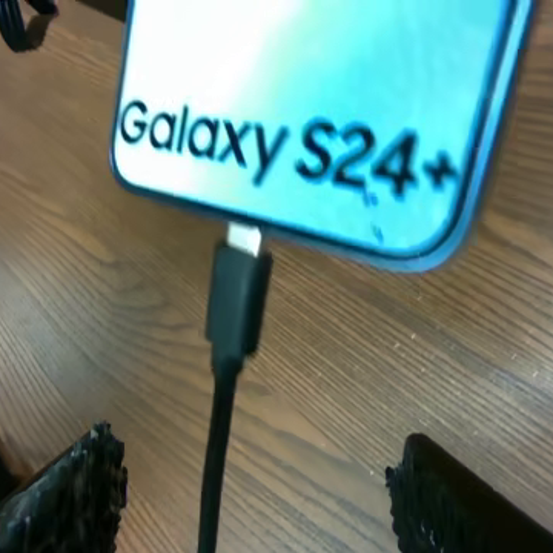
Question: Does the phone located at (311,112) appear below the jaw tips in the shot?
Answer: no

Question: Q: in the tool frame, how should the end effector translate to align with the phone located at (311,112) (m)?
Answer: right by 0.007 and up by 0.062

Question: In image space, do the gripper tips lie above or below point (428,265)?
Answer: below

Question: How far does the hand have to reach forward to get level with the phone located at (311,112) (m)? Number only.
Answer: 0.009

